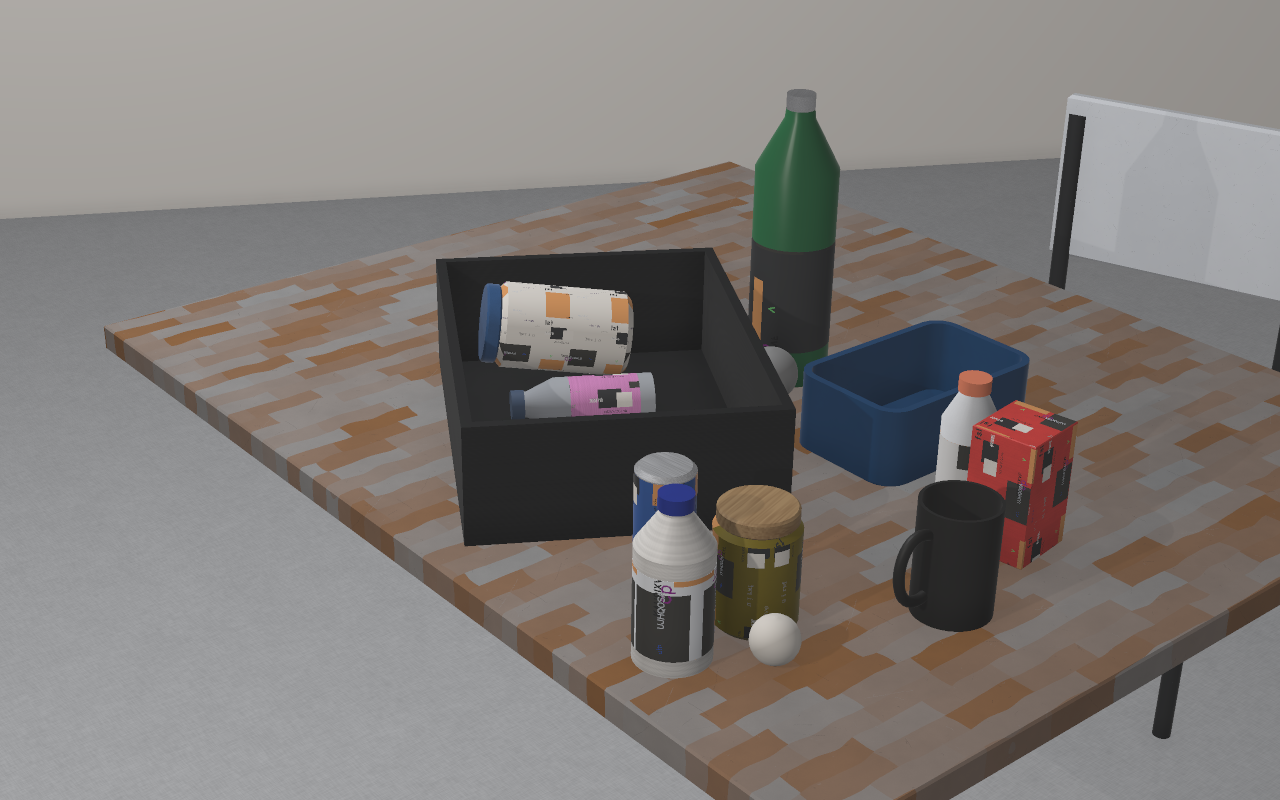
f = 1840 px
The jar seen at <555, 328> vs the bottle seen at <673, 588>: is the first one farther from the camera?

Yep

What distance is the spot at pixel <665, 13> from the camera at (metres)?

4.89

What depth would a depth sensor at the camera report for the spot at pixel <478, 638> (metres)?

3.04

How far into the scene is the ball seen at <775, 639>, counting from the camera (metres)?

1.47

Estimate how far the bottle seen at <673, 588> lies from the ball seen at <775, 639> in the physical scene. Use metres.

0.10

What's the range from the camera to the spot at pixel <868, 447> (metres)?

1.77

